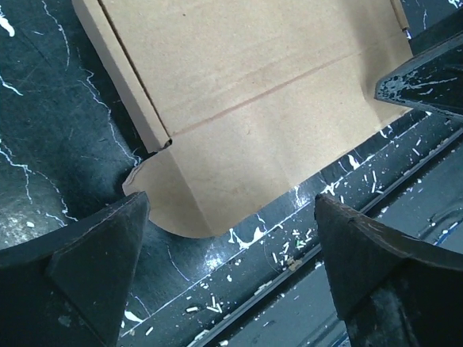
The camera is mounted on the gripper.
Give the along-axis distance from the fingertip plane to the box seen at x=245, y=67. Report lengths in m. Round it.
The box seen at x=245, y=67: 0.06 metres.

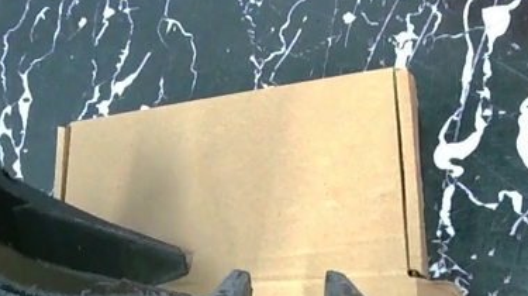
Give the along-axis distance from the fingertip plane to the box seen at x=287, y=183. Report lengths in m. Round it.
The box seen at x=287, y=183: 0.09 metres.

